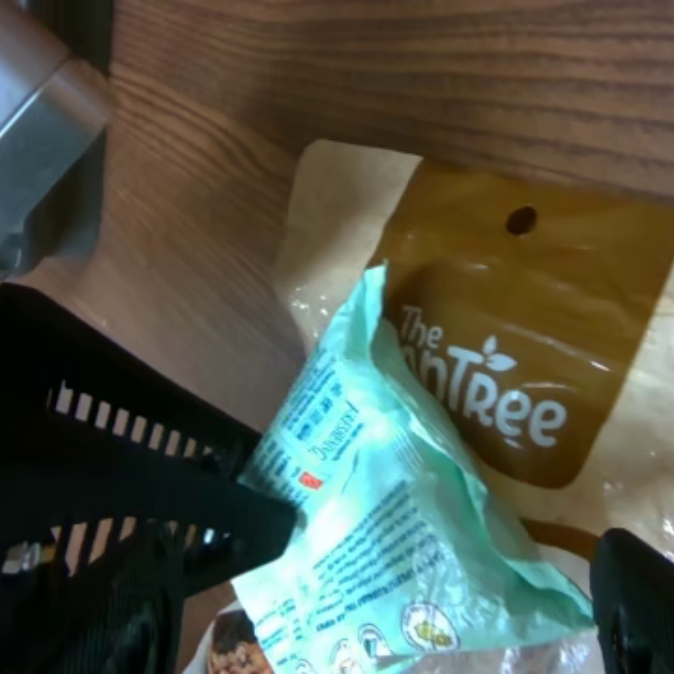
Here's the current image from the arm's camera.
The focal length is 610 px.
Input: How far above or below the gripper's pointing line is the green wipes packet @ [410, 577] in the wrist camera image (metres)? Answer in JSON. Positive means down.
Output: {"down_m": 0.024}
